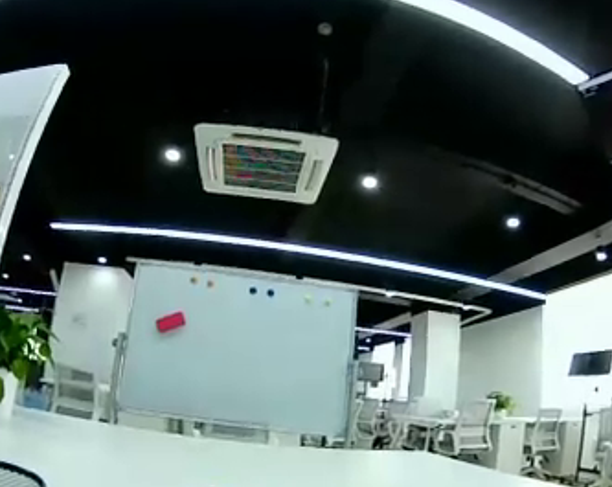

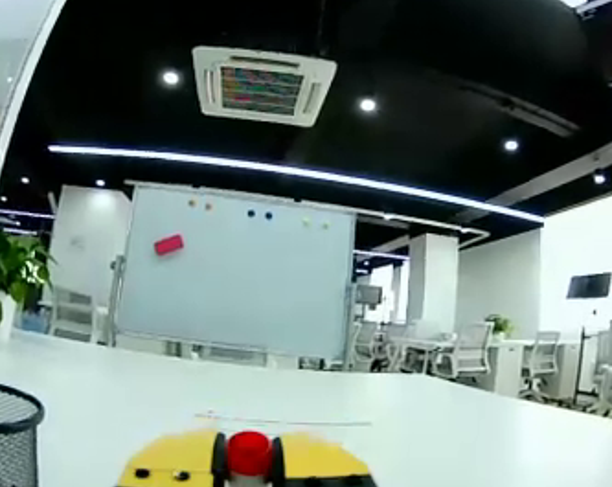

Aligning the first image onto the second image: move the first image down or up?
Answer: up
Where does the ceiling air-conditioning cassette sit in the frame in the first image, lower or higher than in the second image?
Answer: lower
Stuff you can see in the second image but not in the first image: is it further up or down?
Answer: down
